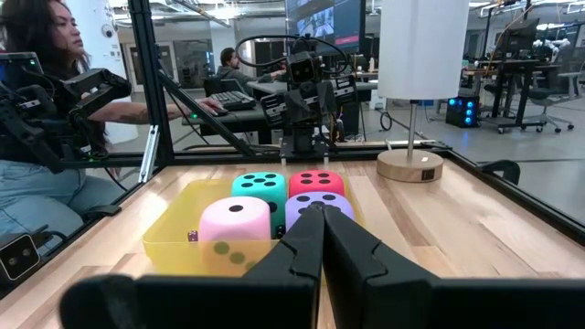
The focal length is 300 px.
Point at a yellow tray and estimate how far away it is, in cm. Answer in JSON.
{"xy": [214, 259], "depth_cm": 32.7}
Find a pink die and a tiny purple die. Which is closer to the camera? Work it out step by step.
Pink die: pixel (234, 220), depth ~ 33.0 cm
Tiny purple die: pixel (312, 197), depth ~ 37.4 cm
Comparison: 33.0 < 37.4
Closer: pink die
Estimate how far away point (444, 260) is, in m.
0.38
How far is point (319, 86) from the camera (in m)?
0.55
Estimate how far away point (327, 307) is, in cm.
31.3
